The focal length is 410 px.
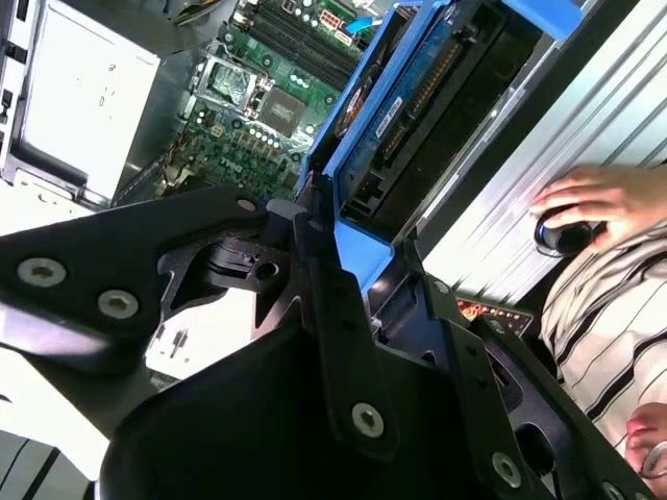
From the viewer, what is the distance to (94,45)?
289 millimetres

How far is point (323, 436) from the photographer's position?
0.063 meters

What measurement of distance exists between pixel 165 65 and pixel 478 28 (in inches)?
10.51

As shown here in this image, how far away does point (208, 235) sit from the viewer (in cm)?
9.3

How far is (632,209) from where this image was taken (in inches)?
18.17

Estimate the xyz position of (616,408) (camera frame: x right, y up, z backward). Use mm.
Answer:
(446, -252, -639)

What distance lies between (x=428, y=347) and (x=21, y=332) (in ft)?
0.274

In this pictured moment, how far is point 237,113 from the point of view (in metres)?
0.447

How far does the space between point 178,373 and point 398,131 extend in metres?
0.666

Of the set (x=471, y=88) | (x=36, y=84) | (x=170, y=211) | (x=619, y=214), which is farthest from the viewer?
(x=619, y=214)

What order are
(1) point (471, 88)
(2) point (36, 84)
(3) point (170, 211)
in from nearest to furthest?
(3) point (170, 211) < (1) point (471, 88) < (2) point (36, 84)

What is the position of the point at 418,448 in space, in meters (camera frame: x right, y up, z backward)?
(0.015, -0.034, -0.070)

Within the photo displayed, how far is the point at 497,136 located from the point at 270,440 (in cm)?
30.1

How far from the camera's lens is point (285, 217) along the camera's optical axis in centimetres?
11.8

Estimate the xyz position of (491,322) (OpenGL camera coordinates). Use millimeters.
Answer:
(47, -22, -121)

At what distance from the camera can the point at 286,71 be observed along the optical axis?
0.429 metres

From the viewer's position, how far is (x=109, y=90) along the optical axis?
30.5 cm

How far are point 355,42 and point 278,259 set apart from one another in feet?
1.219

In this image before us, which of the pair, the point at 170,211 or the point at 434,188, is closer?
the point at 170,211

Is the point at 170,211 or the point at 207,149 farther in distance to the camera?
the point at 207,149

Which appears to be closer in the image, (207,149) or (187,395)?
(187,395)

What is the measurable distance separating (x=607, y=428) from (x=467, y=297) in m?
0.330

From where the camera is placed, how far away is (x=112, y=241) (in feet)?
0.252
